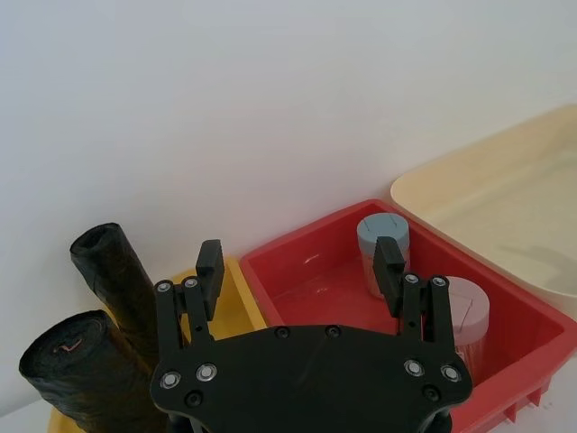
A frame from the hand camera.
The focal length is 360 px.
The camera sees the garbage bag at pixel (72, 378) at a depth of 19.1 cm.
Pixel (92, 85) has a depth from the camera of 27.5 cm.
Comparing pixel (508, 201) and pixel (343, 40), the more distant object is pixel (508, 201).
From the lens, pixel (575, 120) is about 53.0 cm away.
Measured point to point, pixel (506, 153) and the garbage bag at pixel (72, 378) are 56.9 cm apart.
